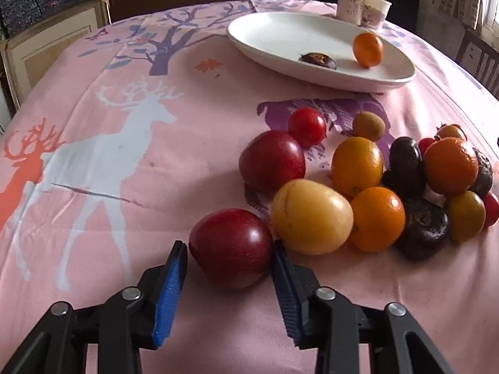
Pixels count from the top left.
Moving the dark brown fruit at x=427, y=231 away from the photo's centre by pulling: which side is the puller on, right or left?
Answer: Right.
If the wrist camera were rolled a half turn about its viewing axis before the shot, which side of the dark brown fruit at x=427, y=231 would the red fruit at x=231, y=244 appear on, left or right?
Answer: Right.
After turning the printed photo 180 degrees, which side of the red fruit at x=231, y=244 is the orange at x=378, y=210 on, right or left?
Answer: Left.
